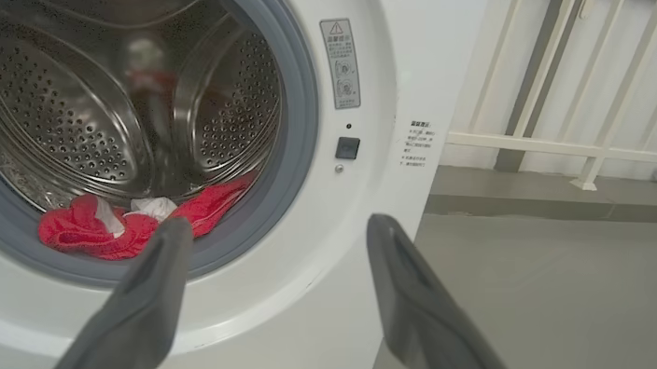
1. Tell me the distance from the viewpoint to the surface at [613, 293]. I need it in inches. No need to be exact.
52
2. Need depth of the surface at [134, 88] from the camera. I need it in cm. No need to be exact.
72
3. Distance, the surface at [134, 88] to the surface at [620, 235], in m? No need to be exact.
1.71
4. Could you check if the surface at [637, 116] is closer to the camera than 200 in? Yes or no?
yes
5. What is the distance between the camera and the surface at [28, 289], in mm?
414
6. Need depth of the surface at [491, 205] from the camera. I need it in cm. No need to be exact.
166
